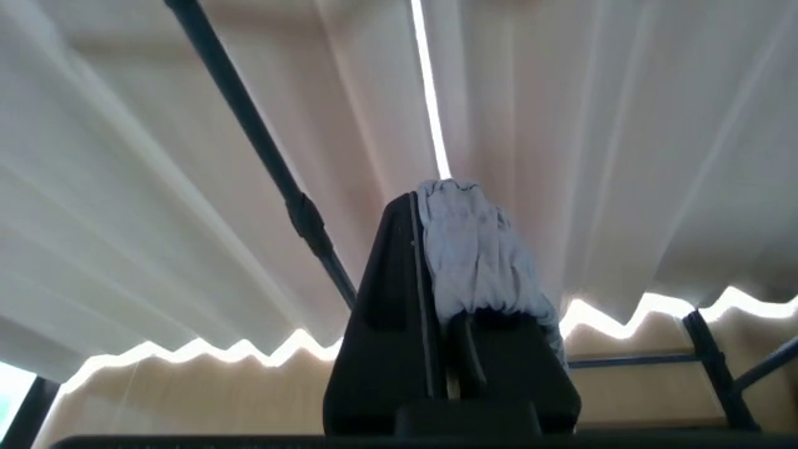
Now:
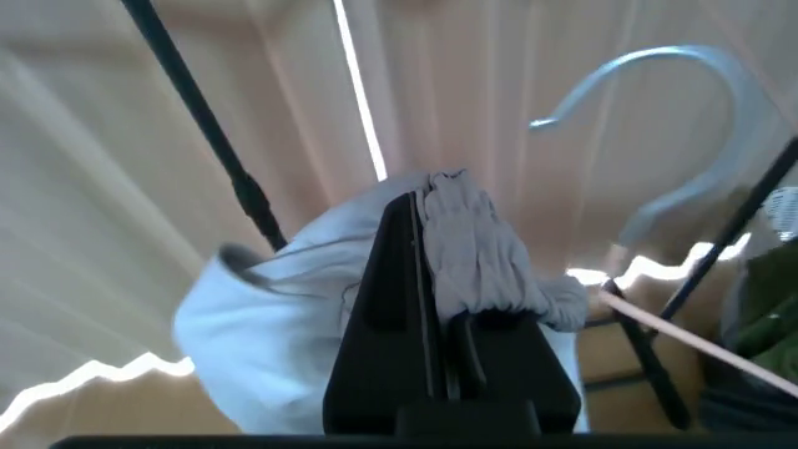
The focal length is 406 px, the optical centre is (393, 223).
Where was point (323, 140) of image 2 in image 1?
[386, 148]
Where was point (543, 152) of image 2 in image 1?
[635, 171]
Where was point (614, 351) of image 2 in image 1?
[693, 394]
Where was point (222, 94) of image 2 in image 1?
[282, 98]
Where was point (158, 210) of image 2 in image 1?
[214, 210]
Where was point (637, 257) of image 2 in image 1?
[729, 288]
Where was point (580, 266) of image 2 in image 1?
[660, 292]
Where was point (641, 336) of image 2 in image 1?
[728, 380]
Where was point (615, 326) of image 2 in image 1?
[696, 364]
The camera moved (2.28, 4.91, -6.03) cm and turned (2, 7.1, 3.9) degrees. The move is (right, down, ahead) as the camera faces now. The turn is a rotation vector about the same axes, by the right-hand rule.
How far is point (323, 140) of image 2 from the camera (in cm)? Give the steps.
In image 1: (386, 148)
Lens distortion: small
With the camera's turn undone = (386, 148) rotated by (-2, -7.1, -3.9) degrees = (331, 164)
Shift in y = 164 - 140 = 24 px
Pixels from centre = 164 - 223 = -59 px
Depth = (focal length × move down - pixels from centre × move ahead) / shift = (406 × 4.91 - (-59) × (-6.03)) / 24 = (1993.46 - 355.77) / 24 = 1637.69 / 24 = 68.2 cm
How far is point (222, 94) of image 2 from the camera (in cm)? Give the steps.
In image 1: (282, 98)
Lens distortion: small
With the camera's turn undone = (282, 98) rotated by (-2, -7.1, -3.9) degrees = (219, 118)
Shift in y = 118 - 94 = 24 px
Pixels from centre = 118 - 223 = -105 px
Depth = (focal length × move down - pixels from centre × move ahead) / shift = (406 × 4.91 - (-105) × (-6.03)) / 24 = (1993.46 - 633.15) / 24 = 1360.31 / 24 = 56.7 cm
